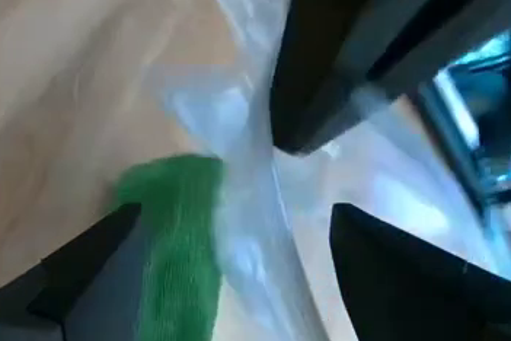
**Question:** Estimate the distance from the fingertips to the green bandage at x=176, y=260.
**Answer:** 79 mm

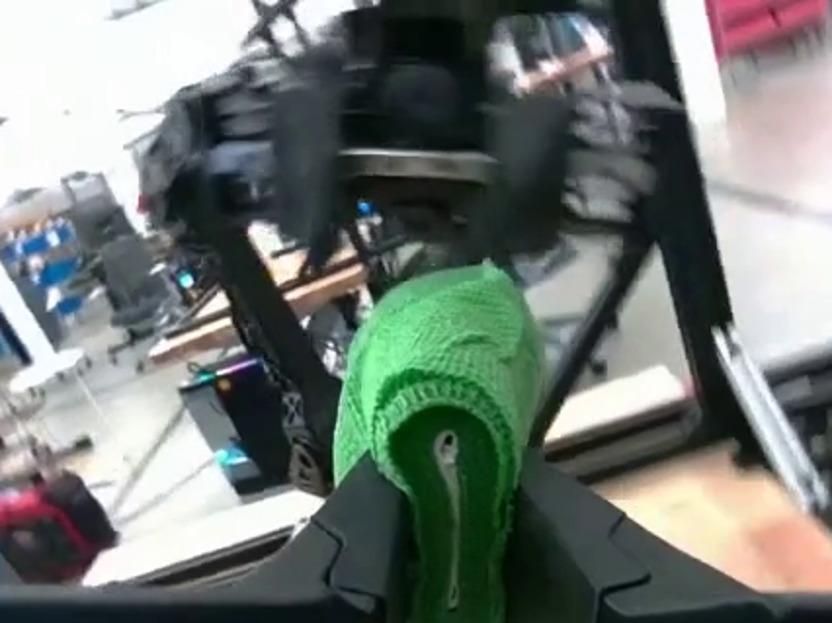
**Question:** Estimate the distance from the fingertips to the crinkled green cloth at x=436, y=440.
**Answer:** 26 mm

